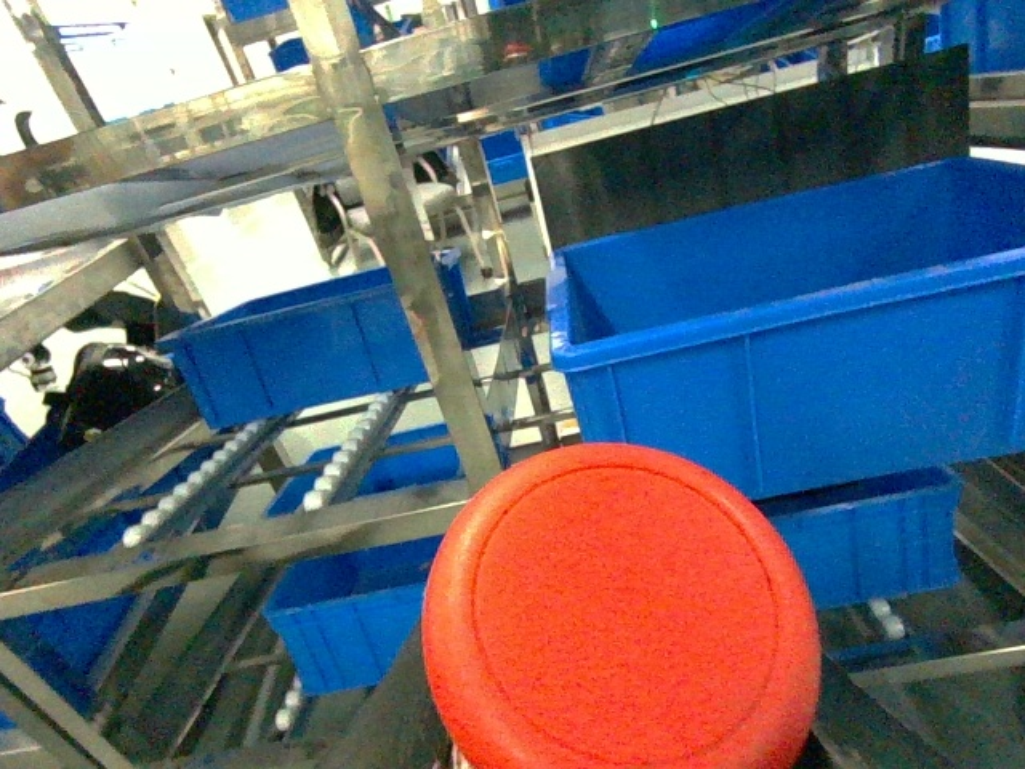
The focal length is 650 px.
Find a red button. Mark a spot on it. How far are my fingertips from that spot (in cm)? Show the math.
Where the fingertips would meet: at (583, 542), depth ≈ 10.0 cm
Red button: at (623, 616), depth ≈ 6.3 cm
Forward = object depth - fingertip depth = 6.3 - 10.0 = -3.7 cm
Right of the fingertips ≈ 0.1 cm
Down from the fingertips ≈ -0.1 cm
Total distance = √(forward² + right² + down²) = √((-3.7)² + 0.1² + (-0.1)²) = 3.7 cm
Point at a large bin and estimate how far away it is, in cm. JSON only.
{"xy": [801, 354], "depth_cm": 44.8}
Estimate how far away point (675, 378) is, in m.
0.46
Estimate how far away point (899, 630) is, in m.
0.84
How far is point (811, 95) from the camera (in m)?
0.71
